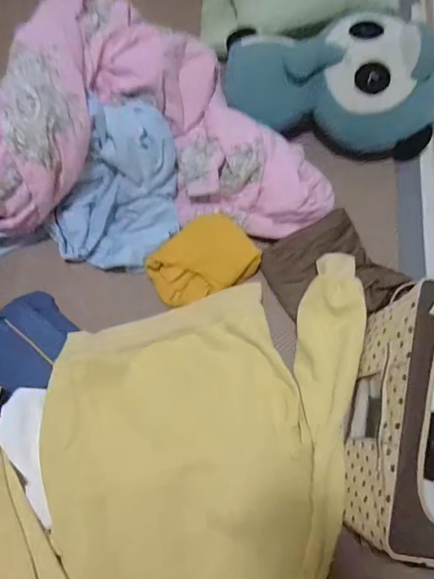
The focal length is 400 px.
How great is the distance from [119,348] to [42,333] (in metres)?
0.170

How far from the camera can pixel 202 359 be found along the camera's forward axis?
0.808 meters

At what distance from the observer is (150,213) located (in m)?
0.933

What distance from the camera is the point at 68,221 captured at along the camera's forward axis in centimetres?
90.8

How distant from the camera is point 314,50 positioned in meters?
0.920

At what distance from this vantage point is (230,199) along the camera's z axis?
35.54 inches

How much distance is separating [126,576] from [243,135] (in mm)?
872

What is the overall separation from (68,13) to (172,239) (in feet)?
1.538

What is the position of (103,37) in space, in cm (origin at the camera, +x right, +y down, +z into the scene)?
(-22.9, -51.0, 87.3)

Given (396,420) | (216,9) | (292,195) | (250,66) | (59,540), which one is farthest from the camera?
(216,9)

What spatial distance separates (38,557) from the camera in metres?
0.664

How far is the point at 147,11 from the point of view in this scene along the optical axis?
1.308 m

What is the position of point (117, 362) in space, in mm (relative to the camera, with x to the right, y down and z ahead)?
(-192, 143, 787)

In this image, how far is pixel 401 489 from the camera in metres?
0.514

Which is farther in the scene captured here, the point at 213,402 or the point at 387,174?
the point at 387,174

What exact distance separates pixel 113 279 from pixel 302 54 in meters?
0.668

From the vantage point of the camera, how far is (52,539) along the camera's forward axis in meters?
0.677

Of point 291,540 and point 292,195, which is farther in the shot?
point 292,195

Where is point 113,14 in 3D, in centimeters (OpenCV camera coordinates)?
(-22.2, -59.8, 93.7)

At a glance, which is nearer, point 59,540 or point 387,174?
point 59,540

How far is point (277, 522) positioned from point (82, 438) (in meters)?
0.393

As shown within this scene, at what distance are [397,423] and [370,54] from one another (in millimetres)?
794

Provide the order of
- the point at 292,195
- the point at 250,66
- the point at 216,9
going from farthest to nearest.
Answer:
the point at 216,9 → the point at 250,66 → the point at 292,195
